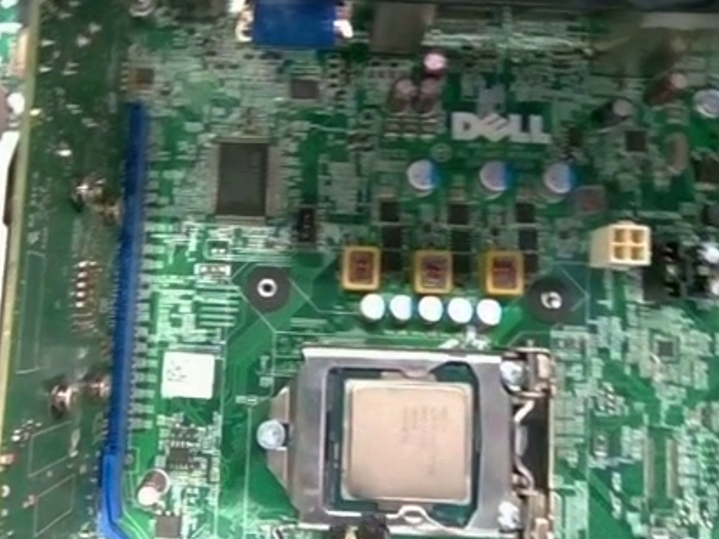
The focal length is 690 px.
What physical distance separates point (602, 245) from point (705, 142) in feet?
0.148

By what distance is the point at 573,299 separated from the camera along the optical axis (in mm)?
189

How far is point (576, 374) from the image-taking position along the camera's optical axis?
7.39 inches

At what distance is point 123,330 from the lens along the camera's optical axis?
6.59 inches

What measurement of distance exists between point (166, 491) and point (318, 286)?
66 millimetres

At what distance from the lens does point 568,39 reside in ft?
0.642

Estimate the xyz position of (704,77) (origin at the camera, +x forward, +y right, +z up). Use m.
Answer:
(0.198, 0.095, 0.053)

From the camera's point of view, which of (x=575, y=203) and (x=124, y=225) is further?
(x=575, y=203)

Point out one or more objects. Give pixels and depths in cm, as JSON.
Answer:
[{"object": "cpu", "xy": [410, 440], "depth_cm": 17.6}, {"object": "green motherboard", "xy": [309, 138], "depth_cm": 18.6}]

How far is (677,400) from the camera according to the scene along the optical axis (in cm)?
18.9

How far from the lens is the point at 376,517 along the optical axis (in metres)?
0.175

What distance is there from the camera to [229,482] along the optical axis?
0.580 ft

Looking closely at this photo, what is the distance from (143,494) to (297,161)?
0.306ft

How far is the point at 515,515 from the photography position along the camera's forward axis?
7.11 inches

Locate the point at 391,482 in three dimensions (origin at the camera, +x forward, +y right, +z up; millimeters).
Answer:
(176, 8, -53)

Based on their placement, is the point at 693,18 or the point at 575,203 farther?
the point at 575,203

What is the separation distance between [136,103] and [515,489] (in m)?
0.138

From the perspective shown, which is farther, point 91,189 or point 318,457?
point 318,457
